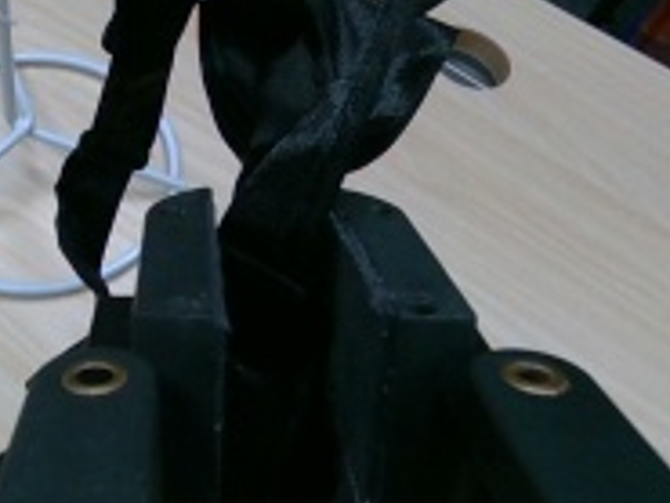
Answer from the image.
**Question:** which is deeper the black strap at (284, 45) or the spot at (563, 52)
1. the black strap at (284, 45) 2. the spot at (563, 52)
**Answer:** 2

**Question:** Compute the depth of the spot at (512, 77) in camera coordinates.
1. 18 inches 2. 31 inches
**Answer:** 1

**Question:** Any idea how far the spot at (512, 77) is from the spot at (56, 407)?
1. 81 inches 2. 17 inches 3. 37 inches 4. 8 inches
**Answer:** 2

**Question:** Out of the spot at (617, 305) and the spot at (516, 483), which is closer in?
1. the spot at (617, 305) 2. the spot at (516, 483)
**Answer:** 2

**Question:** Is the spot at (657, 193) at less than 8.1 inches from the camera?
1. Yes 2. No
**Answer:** 2

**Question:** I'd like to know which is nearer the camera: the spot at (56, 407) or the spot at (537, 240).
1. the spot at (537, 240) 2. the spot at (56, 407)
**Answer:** 2

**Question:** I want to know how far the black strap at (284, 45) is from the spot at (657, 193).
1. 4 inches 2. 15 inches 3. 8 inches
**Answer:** 2

